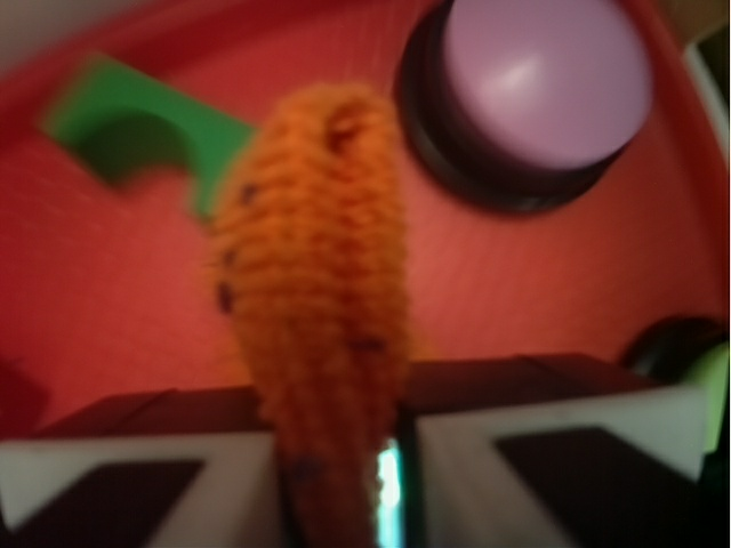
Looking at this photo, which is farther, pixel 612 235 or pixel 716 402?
pixel 612 235

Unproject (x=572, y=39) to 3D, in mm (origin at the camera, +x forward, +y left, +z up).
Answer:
(105, -68, 72)

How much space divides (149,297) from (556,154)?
0.14 meters

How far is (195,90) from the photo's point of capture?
0.429 feet

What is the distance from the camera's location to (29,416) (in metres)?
0.12

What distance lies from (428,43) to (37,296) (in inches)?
6.17

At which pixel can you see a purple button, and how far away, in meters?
[545, 74], 0.104 meters

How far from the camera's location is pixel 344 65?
0.447ft

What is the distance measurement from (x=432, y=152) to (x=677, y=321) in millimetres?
115

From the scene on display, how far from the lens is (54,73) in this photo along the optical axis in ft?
0.38

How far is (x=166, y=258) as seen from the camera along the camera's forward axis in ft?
0.43

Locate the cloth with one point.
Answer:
(315, 309)

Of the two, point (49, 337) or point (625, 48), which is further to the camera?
point (49, 337)

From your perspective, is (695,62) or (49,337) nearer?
(49,337)

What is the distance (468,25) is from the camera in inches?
4.07

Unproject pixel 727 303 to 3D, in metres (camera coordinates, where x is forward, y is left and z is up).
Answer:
(0.148, -0.168, -0.010)

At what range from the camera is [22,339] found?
125 mm

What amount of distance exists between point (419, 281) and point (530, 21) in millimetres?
87

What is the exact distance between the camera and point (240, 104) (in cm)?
13.2
